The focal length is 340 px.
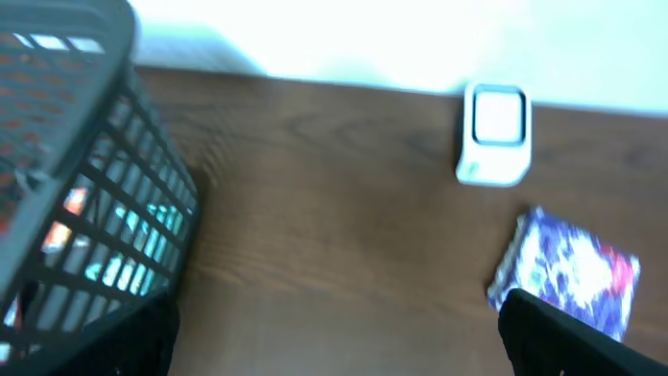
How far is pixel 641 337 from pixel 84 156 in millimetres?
583

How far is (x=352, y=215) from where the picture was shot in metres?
0.472

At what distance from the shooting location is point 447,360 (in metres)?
0.390

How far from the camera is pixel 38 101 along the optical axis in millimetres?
373

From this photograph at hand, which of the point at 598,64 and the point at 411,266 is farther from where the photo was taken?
the point at 598,64

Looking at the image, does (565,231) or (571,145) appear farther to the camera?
(571,145)

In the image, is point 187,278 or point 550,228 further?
point 187,278

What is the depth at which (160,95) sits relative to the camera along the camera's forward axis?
57.9 centimetres

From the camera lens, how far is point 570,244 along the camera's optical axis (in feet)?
1.265

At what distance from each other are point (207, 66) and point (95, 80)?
15.90 inches

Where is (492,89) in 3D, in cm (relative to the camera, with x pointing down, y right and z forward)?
(-13.3, 20.9, 45.3)

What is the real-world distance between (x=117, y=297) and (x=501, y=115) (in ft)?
1.567

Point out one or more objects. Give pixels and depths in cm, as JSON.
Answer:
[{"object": "box", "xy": [569, 274], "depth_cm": 37.2}, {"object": "scanner", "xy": [493, 134], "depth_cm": 44.7}, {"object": "basket", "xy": [116, 198], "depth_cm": 27.3}]

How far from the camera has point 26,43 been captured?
30.7 cm

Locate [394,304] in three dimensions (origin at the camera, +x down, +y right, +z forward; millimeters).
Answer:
(144, 71, 419)

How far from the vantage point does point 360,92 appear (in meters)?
0.570

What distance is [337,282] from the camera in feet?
1.420

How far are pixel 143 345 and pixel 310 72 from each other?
54.2cm
